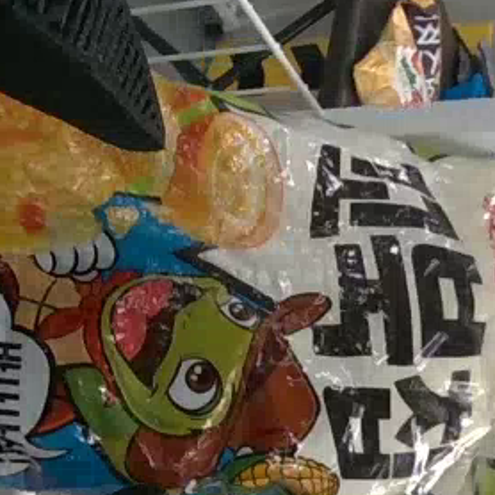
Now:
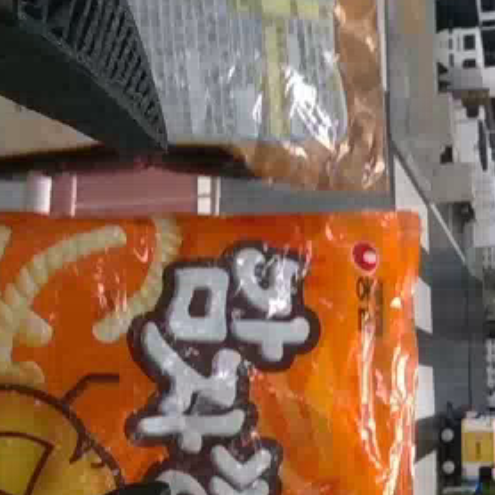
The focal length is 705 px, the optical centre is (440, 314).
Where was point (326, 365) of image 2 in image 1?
out of view
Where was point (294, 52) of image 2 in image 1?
out of view
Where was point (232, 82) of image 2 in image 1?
out of view
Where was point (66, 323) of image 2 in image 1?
out of view
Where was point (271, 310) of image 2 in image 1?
out of view
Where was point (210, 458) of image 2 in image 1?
out of view
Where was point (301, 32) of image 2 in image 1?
out of view
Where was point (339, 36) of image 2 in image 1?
out of view
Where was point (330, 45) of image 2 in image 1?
out of view
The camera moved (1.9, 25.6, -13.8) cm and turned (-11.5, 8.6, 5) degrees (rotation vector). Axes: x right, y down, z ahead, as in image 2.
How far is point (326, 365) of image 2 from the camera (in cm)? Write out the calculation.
Same point in image 1: out of view, so can't triangulate
Depth: about 27.9 cm
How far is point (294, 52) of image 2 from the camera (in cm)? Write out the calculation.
Same point in image 1: out of view, so can't triangulate
Depth: about 28.3 cm
